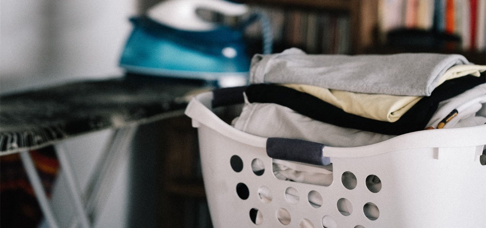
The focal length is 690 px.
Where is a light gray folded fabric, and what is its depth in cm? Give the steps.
Location: (357, 71)
Opposite edges: (250, 69), (469, 63)
Apparent size = sqrt((469 - 250)^2 + (69 - 63)^2) = 219 px
Actual size ≈ 35.2 cm
Distance = focal length * actual size / apparent size = 690 * 35.2 / 219 = 110.9 cm
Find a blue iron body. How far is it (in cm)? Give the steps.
Location: (185, 52)
Opposite edges: (125, 45), (249, 59)
Apparent size = sqrt((249 - 125)^2 + (59 - 45)^2) = 125 px
Actual size ≈ 29.9 cm
Distance = focal length * actual size / apparent size = 690 * 29.9 / 125 = 165.0 cm
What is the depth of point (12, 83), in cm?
168.4
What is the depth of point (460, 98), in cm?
105.8
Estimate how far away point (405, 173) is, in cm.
96.8
